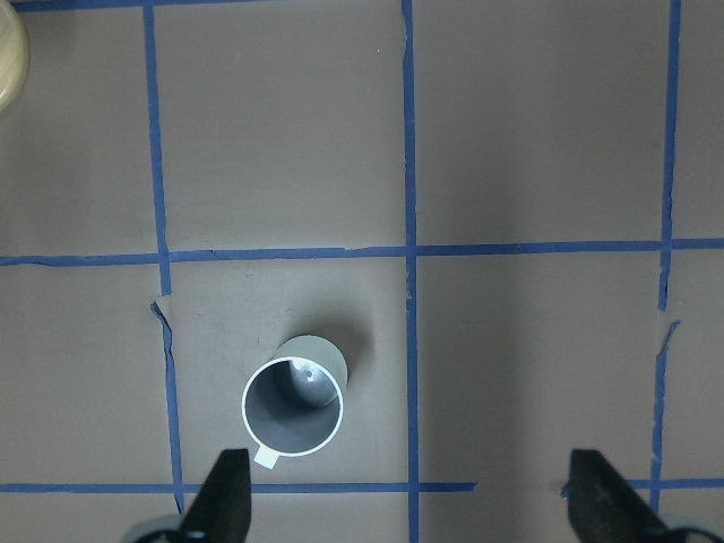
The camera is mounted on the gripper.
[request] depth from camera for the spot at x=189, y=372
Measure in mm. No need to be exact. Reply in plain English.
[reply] The distance from the camera to the spot at x=189, y=372 is 523 mm.
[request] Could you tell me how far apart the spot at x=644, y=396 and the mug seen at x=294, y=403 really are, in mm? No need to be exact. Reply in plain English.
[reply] The spot at x=644, y=396 and the mug seen at x=294, y=403 are 343 mm apart.
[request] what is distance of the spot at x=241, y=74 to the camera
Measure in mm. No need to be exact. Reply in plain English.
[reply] Measured from the camera, the spot at x=241, y=74 is 488 mm away.
